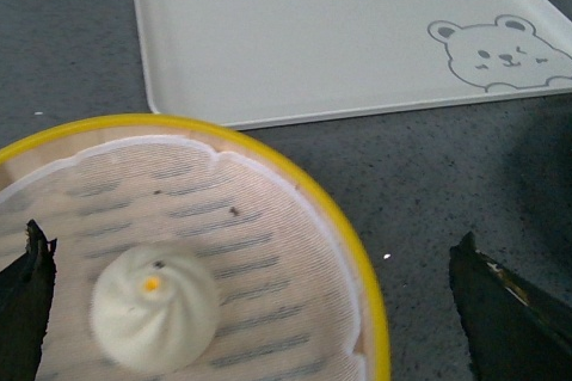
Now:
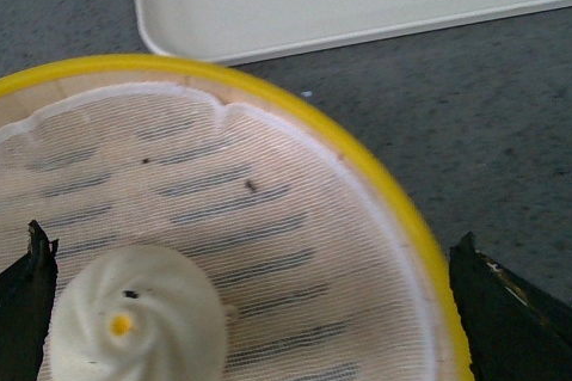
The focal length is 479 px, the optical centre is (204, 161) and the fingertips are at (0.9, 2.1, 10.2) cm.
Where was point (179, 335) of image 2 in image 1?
[189, 296]
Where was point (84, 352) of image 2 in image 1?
[125, 302]
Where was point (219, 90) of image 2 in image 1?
[214, 141]
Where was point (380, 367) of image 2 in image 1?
[326, 333]
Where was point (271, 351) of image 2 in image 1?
[248, 323]
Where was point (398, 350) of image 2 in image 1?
[338, 320]
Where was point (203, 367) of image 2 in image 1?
[204, 321]
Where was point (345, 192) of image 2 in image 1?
[301, 213]
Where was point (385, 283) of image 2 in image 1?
[328, 275]
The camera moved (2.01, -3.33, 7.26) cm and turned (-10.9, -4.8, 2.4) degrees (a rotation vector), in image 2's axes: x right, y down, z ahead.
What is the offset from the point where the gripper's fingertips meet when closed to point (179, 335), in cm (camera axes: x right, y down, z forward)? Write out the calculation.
In image 1: (189, 296)
Lens distortion: small
Corrected for the turn = (189, 296) rotated by (10.9, 4.8, -2.4) degrees = (233, 201)
Disparity in y = 201 - 335 = -134 px
Pixels from centre = 201 - 161 = 40 px
Depth = (focal length * move down - pixels from centre * move ahead) / disparity = (479 * (-3.33) - 40 * 7.26) / (-134) = (-1595.07 - 290.4) / (-134) = -1885.47 / (-134) = 14.1 cm
Right of the camera = (x - centre x) * depth / focal length = (179 - 204) * 14.1 / 479 = -0.7 cm
Down from the camera = (y - centre y) * depth / focal length = (335 - 161) * 14.1 / 479 = 5.1 cm
Offset = (right, down, depth) - fingertips = (-0.7, 5.1, 14.1) - (0.9, 2.1, 10.2) = (-1.6, 3.0, 3.9) cm
Between the fingers? no
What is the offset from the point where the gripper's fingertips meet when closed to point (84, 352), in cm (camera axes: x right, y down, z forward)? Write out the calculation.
In image 1: (125, 302)
Lens distortion: small
Corrected for the turn = (125, 302) rotated by (10.9, 4.8, -2.4) degrees = (172, 208)
Disparity in y = 208 - 352 = -144 px
Pixels from centre = 208 - 161 = 47 px
Depth = (focal length * move down - pixels from centre * move ahead) / disparity = (479 * (-3.33) - 47 * 7.26) / (-144) = (-1595.07 - 341.22) / (-144) = -1936.29 / (-144) = 13.4 cm
Right of the camera = (x - centre x) * depth / focal length = (84 - 204) * 13.4 / 479 = -3.4 cm
Down from the camera = (y - centre y) * depth / focal length = (352 - 161) * 13.4 / 479 = 5.3 cm
Offset = (right, down, depth) - fingertips = (-3.4, 5.3, 13.4) - (0.9, 2.1, 10.2) = (-4.3, 3.2, 3.2) cm
Between the fingers? no
